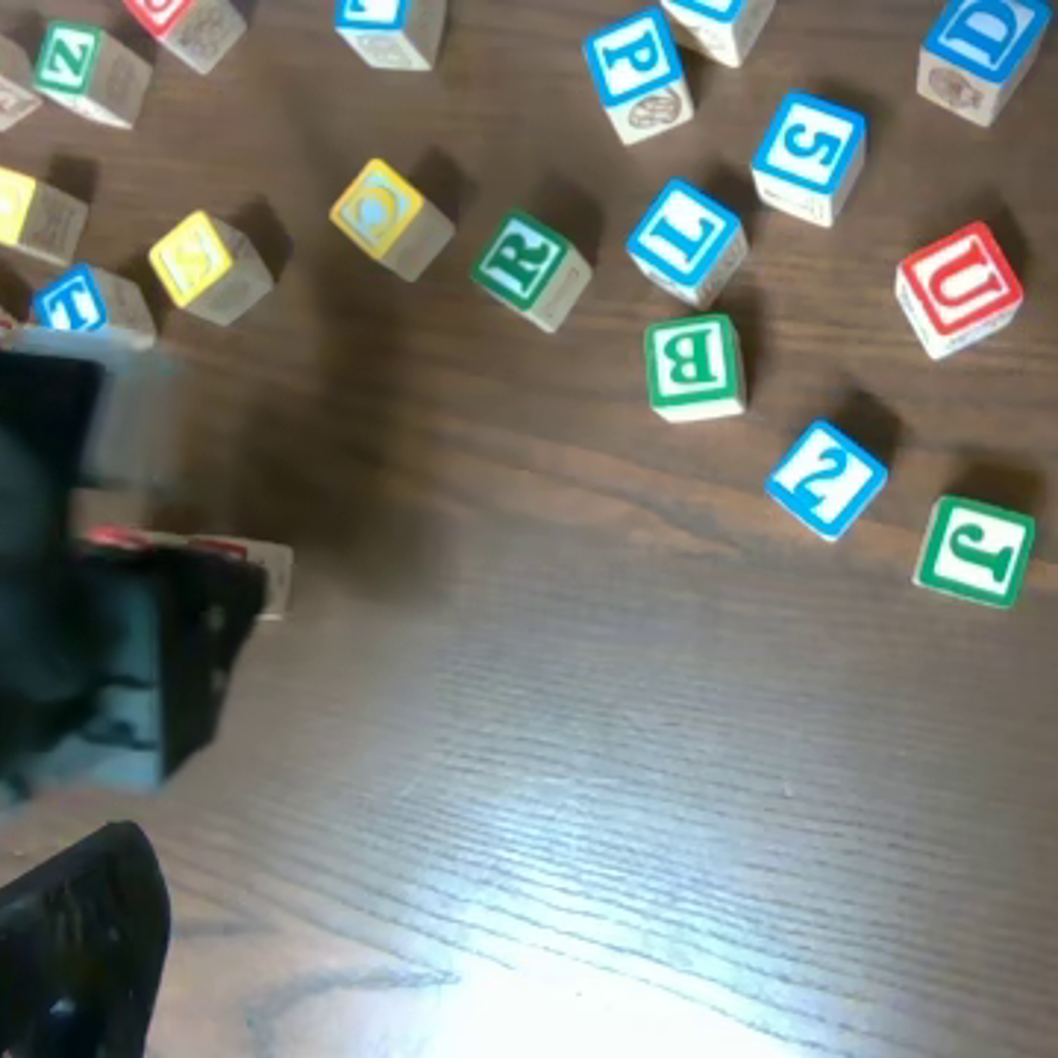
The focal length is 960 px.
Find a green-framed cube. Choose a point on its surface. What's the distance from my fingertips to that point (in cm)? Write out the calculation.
Where the fingertips would meet: at (611, 874), depth ≈ 9.5 cm
Green-framed cube: at (980, 542), depth ≈ 30.1 cm
Ahead = object depth - fingertip depth = 30.1 - 9.5 = 20.6 cm
Right of the fingertips ≈ 11.6 cm
Down from the fingertips ≈ -2.9 cm
Total distance = √(ahead² + right² + down²) = √(20.6² + 11.6² + (-2.9)²) = 23.8 cm
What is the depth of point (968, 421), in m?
0.333
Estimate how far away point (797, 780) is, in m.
0.340
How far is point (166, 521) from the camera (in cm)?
41.1
